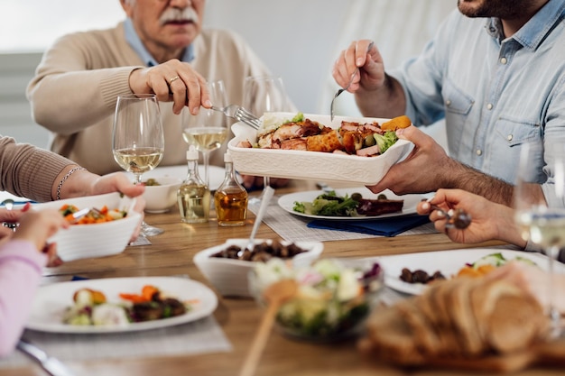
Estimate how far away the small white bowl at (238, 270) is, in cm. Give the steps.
Edges: (193, 256), (313, 261)
Physical span: about 21.6 cm
Span in the image = sqrt((313 - 193)^2 + (261 - 256)^2) = 120 px
Focal length: about 780 px
Depth = focal length * physical span / span in the image = 780 * 21.6 / 120 = 140.4 cm
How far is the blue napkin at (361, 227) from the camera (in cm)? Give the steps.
Edges: (307, 227), (430, 221)
Physical span: about 31.5 cm
Span in the image = sqrt((430 - 307)^2 + (227 - 221)^2) = 123 px
Depth = focal length * physical span / span in the image = 780 * 31.5 / 123 = 199.8 cm
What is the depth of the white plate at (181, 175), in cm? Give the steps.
Edges: (128, 174), (218, 186)
Physical span: about 30.4 cm
Span in the image = sqrt((218 - 128)^2 + (186 - 174)^2) = 91 px
Depth = focal length * physical span / span in the image = 780 * 30.4 / 91 = 260.6 cm
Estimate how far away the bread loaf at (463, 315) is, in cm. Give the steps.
Edges: (358, 344), (547, 320)
Physical span: about 27.4 cm
Span in the image = sqrt((547 - 358)^2 + (344 - 320)^2) = 191 px
Depth = focal length * physical span / span in the image = 780 * 27.4 / 191 = 111.9 cm
